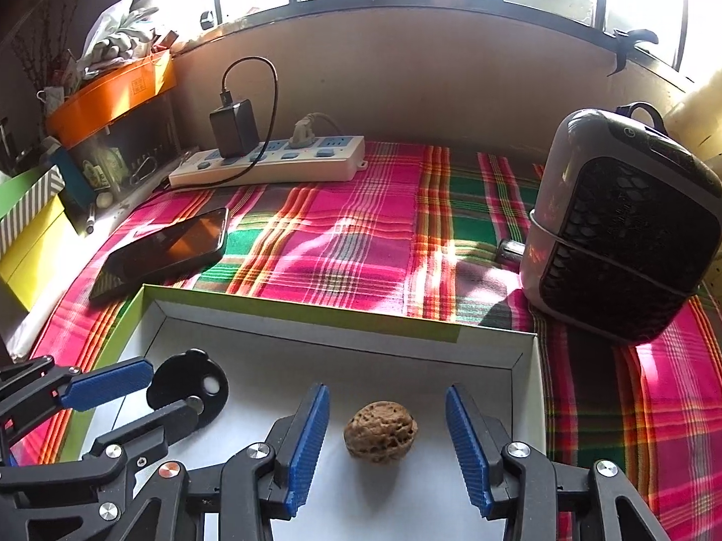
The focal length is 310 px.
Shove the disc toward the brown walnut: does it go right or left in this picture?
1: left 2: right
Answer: 2
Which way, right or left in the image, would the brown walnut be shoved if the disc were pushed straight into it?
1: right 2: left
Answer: 1
